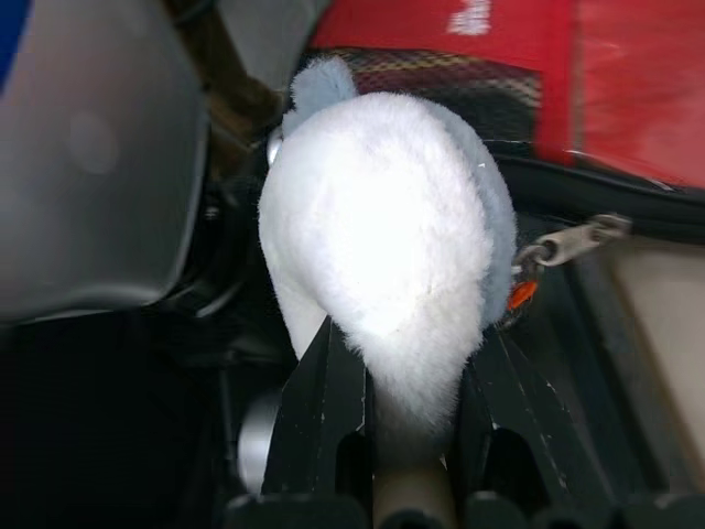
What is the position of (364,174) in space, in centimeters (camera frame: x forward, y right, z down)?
(6.9, 0.3, -1.4)

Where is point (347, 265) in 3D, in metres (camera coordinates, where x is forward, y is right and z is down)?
(0.068, 0.000, 0.000)

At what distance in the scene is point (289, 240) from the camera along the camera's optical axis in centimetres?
7.8

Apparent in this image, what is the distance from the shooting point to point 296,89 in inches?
4.17

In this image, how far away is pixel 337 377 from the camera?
0.07 metres

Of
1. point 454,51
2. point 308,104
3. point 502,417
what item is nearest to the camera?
point 502,417

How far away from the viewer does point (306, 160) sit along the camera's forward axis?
2.98 inches

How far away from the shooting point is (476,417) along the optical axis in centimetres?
6.4

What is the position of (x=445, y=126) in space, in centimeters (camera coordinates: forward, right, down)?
(7.3, 1.7, -2.4)

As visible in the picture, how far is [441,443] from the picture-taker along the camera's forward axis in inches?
2.77

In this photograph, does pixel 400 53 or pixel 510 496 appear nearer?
pixel 510 496

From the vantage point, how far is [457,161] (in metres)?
0.07

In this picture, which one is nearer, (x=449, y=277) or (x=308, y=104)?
(x=449, y=277)

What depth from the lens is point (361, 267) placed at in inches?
2.66

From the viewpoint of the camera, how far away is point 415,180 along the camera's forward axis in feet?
0.22

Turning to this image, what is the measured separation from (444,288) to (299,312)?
40 mm

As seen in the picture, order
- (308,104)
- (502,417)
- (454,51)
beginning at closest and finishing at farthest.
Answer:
(502,417) → (308,104) → (454,51)

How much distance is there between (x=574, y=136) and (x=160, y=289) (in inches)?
6.82

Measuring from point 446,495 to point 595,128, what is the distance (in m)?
0.15

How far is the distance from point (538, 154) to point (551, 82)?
0.04 meters

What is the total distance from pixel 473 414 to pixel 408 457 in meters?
0.01
